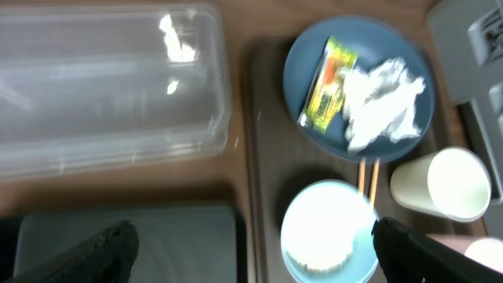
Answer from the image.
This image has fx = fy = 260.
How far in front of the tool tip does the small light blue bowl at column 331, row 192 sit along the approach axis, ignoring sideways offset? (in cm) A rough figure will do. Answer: 19cm
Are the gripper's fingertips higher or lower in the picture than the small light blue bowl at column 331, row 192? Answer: lower
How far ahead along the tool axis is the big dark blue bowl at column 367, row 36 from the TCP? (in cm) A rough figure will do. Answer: 32cm
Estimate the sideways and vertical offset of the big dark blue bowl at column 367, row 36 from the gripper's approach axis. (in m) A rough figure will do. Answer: right: 0.16m, up: 0.05m
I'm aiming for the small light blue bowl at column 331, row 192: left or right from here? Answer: right
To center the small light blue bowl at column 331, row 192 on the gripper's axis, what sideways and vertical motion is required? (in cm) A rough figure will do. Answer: right: 10cm, down: 12cm
